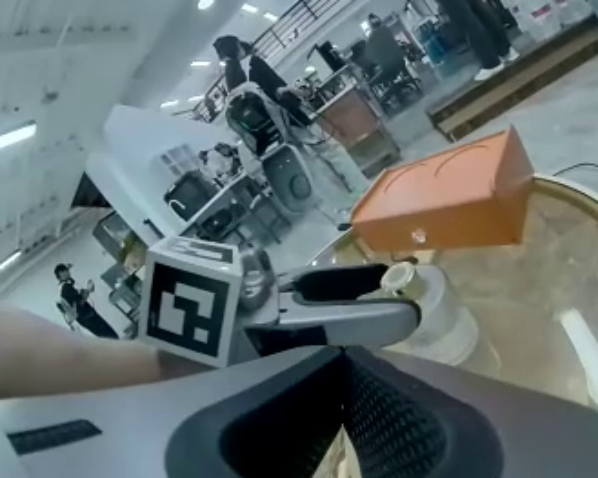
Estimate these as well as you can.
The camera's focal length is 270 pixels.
The spot at pixel (x=493, y=111) appears at a camera distance of 1.5 meters.
The depth of the spot at pixel (x=348, y=173) is 1.8 meters.
From the viewpoint of this photo, the spot at pixel (x=495, y=4) is 2.2 meters away.
The depth of the spot at pixel (x=462, y=99) is 1.8 meters.
The camera sees the spot at pixel (x=362, y=124) at a depth of 2.2 meters.
The estimated distance from the spot at pixel (x=493, y=111) to the spot at pixel (x=495, y=4) is 2.4 meters.
